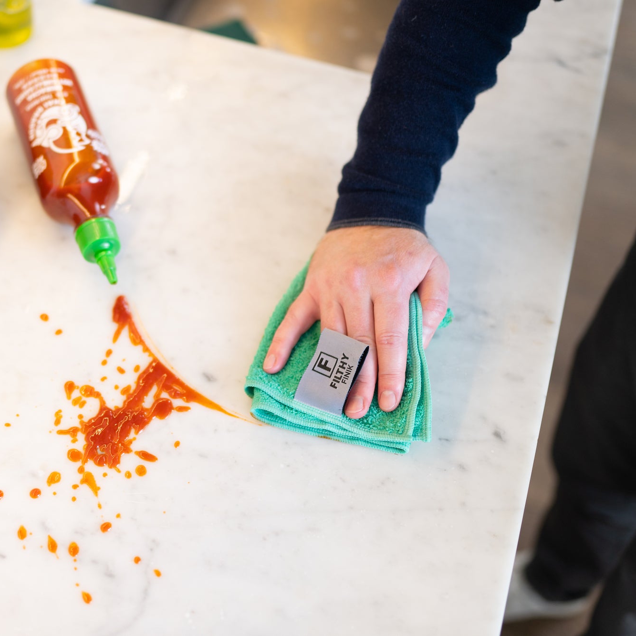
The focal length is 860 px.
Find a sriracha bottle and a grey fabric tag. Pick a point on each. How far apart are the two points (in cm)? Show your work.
Sriracha bottle: at (66, 157), depth ≈ 70.4 cm
Grey fabric tag: at (331, 371), depth ≈ 63.4 cm
Gap across the image ≈ 26.9 cm
Depth gap = 70.4 − 63.4 = 7.0 cm
Distance = √(gap across the image² + depth gap²) = √(26.9² + 7.0²) = 27.8 cm
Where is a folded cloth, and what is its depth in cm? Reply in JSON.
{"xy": [328, 423], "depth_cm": 62.8}
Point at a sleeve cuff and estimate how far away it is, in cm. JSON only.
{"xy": [376, 211], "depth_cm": 68.8}
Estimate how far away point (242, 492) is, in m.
0.61
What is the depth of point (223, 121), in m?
0.81
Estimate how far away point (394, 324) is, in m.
0.65
